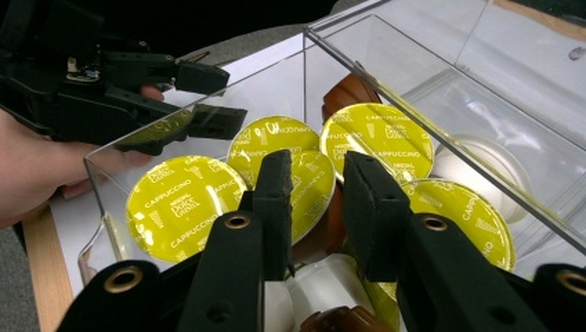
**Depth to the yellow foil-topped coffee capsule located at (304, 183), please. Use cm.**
11.7 centimeters

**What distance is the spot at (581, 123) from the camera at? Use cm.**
24.1 centimeters

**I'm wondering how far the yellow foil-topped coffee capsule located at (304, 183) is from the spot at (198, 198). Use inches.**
2.0 inches

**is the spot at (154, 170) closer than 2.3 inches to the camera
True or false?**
false

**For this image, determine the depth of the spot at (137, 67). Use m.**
0.195 meters

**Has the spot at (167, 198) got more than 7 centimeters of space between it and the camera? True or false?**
true

